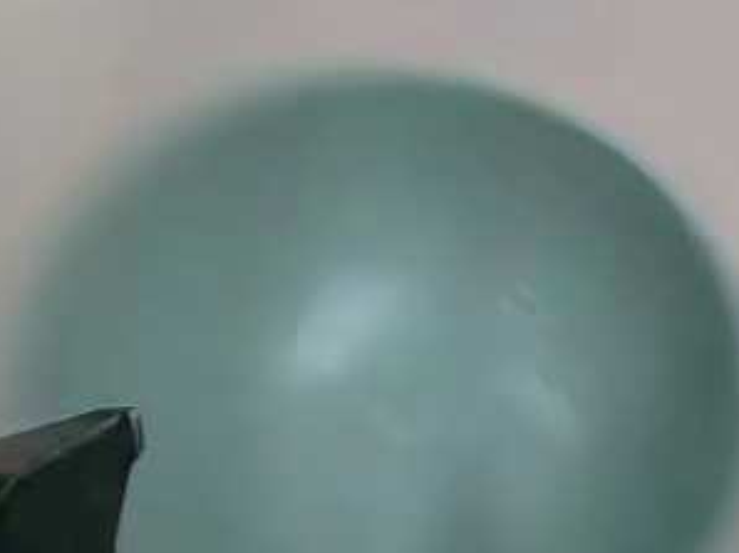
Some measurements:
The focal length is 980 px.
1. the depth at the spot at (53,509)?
Approximately 8.1 cm.
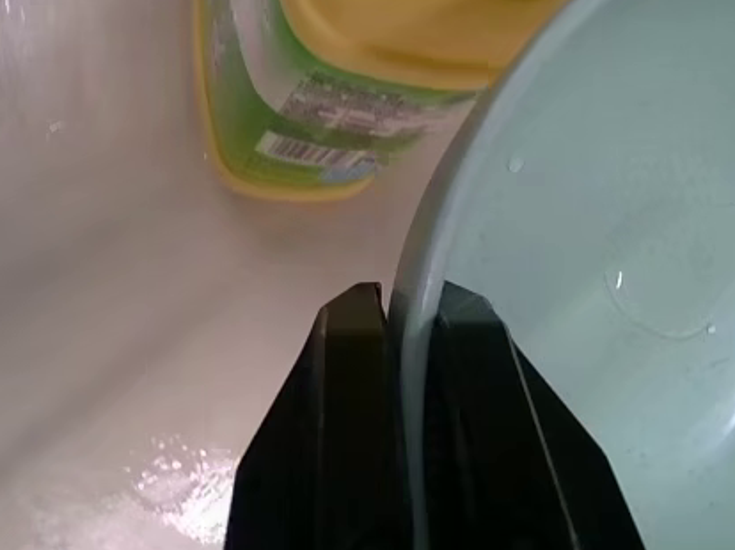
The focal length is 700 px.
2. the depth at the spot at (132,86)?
Approximately 25.4 cm.
